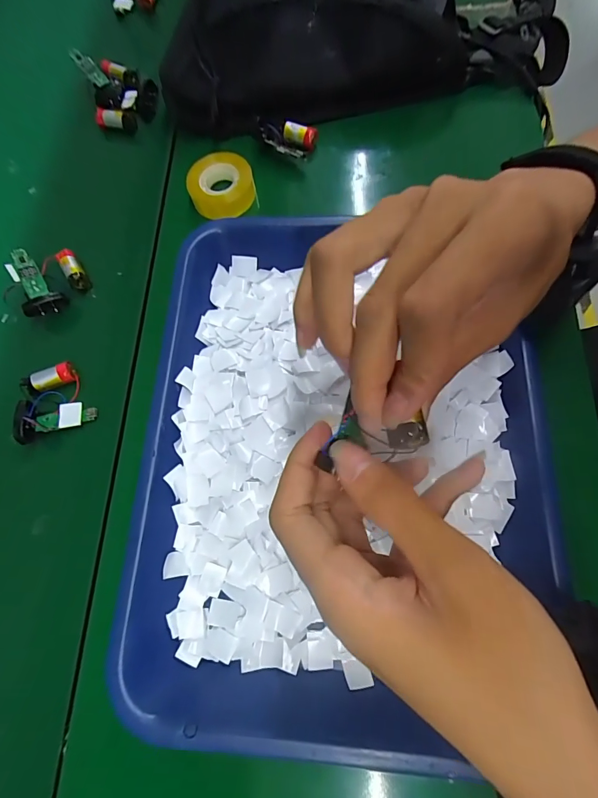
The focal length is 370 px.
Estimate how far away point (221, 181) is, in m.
0.321
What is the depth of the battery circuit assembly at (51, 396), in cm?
28.3
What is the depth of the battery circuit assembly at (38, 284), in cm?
30.9
